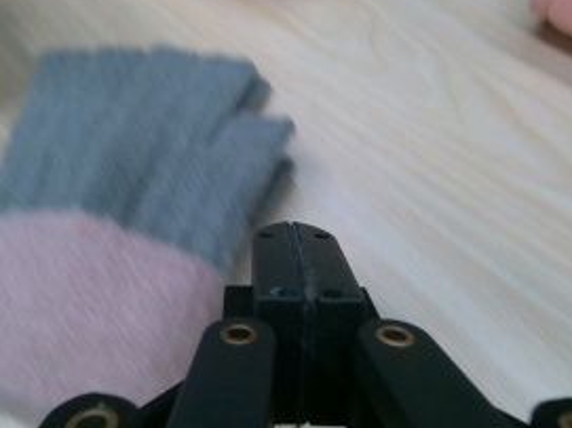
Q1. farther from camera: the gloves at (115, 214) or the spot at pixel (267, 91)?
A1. the spot at pixel (267, 91)

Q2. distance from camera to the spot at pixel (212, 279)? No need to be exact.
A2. around 142 mm

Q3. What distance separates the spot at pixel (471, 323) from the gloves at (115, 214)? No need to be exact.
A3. around 126 mm

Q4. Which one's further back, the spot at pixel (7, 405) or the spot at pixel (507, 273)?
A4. the spot at pixel (507, 273)

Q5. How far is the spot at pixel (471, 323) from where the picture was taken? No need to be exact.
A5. around 152 mm

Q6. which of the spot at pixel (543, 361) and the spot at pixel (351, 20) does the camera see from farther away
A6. the spot at pixel (351, 20)

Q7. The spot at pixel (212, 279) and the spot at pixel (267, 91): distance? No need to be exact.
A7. around 97 mm

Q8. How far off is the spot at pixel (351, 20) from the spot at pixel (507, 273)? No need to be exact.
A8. around 138 mm

